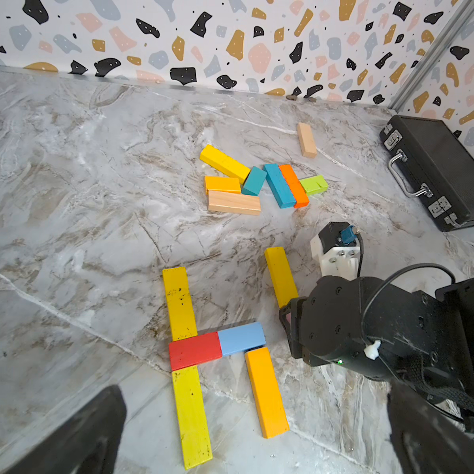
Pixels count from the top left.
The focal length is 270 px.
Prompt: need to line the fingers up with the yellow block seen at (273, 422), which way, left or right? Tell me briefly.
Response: Hmm, right.

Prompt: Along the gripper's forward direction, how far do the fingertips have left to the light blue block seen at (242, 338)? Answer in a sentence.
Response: It's 193 millimeters.

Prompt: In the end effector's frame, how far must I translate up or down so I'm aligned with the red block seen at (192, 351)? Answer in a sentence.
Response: The up/down offset of the red block seen at (192, 351) from the tool axis, in the gripper's own frame, is 159 millimeters down.

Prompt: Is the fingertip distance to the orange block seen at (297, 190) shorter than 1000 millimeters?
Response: Yes.

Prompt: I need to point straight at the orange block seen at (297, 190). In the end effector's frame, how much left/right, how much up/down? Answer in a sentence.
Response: The in-plane displacement from the gripper axis to the orange block seen at (297, 190) amounts to 81 millimeters to the right and 50 millimeters down.

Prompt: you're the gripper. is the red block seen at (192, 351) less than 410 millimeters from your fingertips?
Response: Yes.

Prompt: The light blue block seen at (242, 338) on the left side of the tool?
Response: Yes.

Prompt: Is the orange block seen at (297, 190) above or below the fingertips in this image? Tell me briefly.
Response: The orange block seen at (297, 190) appears above the fingertips in the image.

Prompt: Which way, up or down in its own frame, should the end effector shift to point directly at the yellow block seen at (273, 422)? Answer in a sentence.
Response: To aim directly at the yellow block seen at (273, 422), the end effector must shift, in its own frame, down.

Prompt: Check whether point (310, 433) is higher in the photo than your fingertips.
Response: No.

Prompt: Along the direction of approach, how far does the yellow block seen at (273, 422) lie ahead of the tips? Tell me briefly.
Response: Close to 126 millimeters.

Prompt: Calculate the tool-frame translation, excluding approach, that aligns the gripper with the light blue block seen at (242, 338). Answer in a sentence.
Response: The gripper should go 16 millimeters to the left and 164 millimeters down.

